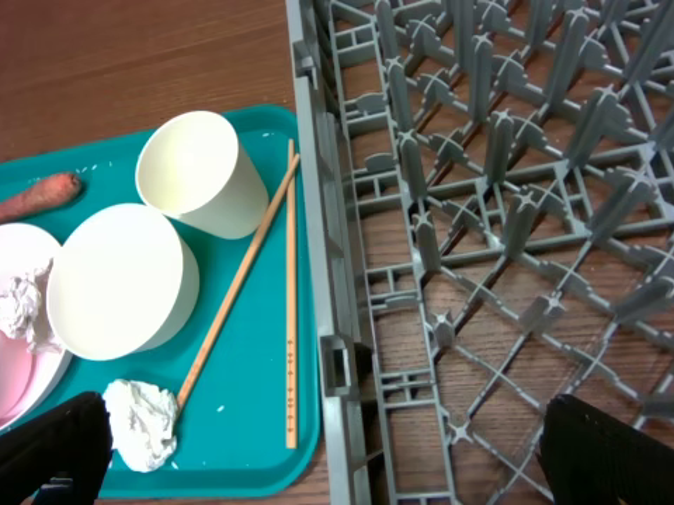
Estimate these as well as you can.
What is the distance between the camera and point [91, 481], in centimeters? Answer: approx. 8.8 centimeters
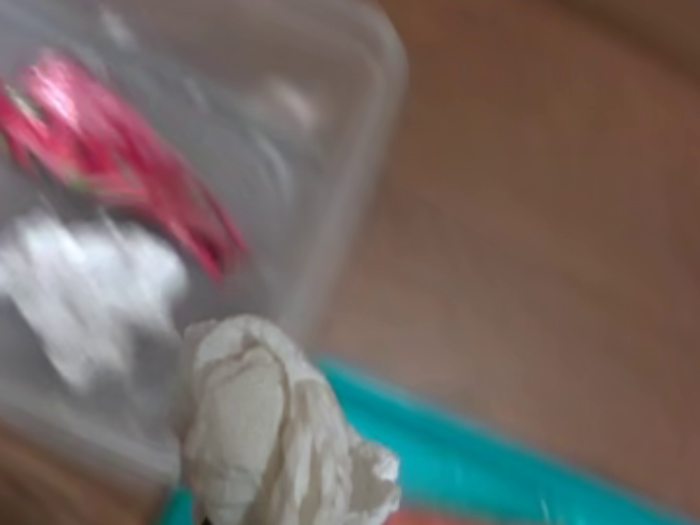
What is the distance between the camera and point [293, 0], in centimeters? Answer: approx. 37.0 centimeters
